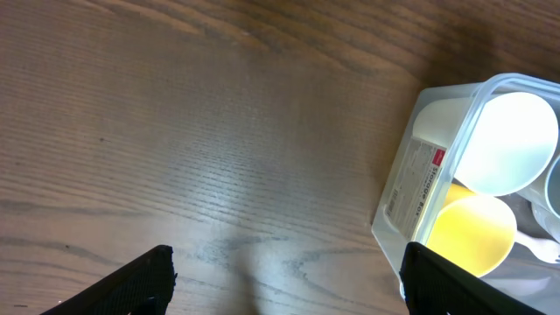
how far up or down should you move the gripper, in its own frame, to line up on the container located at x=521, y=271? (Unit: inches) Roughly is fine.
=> Shift 8 inches down to line up.
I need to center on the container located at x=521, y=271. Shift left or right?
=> That's right.
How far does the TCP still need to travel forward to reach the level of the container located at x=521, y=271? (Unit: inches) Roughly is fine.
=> Roughly 7 inches ahead of the tips.
